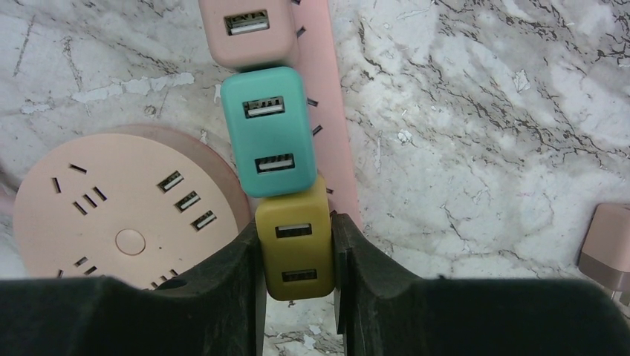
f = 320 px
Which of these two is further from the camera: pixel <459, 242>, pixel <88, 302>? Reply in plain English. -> Pixel <459, 242> is the more distant one.
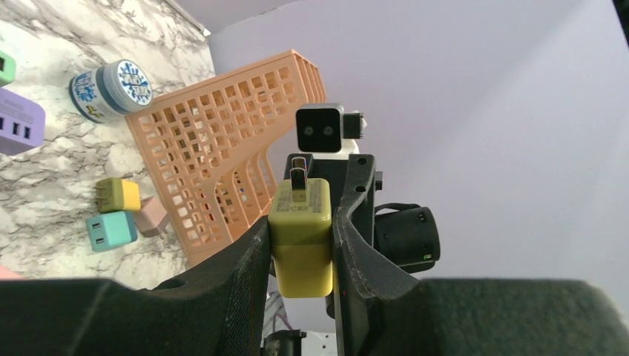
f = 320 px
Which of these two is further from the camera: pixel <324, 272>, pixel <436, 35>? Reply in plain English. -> Pixel <436, 35> is the more distant one.
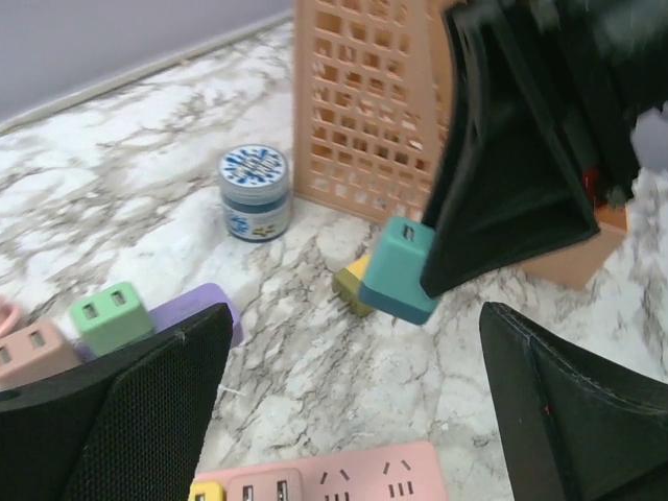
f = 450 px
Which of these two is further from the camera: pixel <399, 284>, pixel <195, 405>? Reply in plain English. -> Pixel <399, 284> is the more distant one.
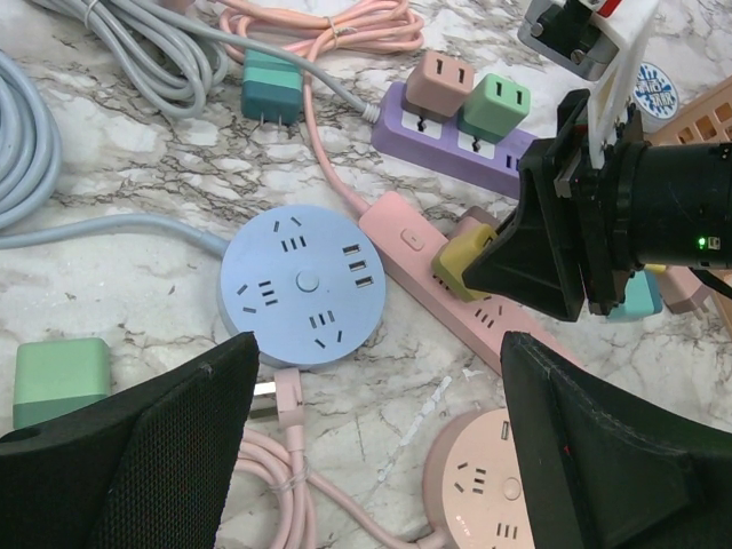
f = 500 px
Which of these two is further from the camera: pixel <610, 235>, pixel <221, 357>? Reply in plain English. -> Pixel <610, 235> is the more distant one.
